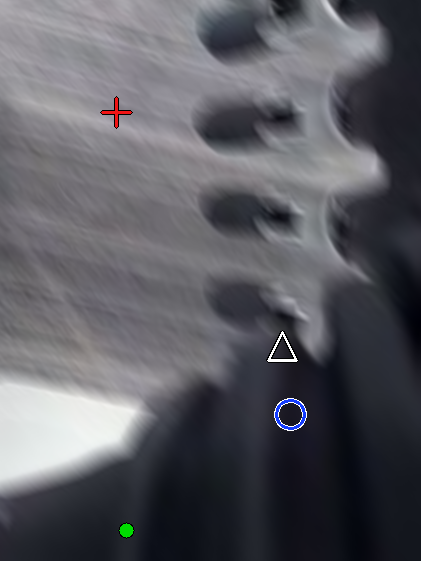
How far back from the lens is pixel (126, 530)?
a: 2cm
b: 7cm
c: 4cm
b

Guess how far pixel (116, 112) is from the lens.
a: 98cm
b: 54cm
b

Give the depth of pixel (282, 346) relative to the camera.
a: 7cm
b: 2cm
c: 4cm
a

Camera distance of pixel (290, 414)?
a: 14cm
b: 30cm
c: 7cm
c

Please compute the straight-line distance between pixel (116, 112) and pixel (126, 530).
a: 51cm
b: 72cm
a

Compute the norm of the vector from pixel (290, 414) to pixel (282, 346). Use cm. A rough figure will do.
1cm

